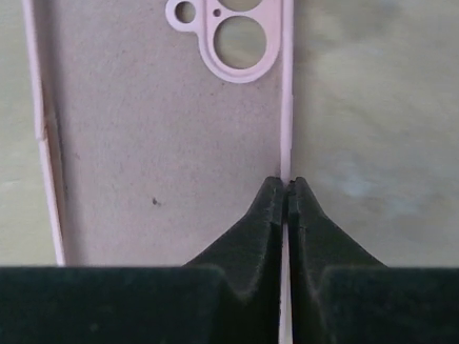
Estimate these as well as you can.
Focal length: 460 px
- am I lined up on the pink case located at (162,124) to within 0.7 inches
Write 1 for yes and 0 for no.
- 0
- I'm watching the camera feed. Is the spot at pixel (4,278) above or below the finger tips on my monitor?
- below
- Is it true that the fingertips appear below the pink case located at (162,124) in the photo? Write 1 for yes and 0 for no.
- 1
